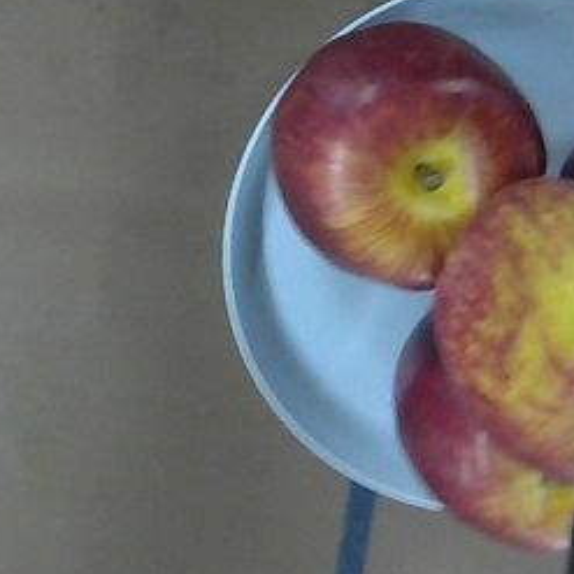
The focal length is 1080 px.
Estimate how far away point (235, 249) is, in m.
0.354
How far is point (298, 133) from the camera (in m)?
0.301
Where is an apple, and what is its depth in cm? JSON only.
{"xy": [405, 126], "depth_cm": 28.8}
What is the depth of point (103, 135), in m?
0.362
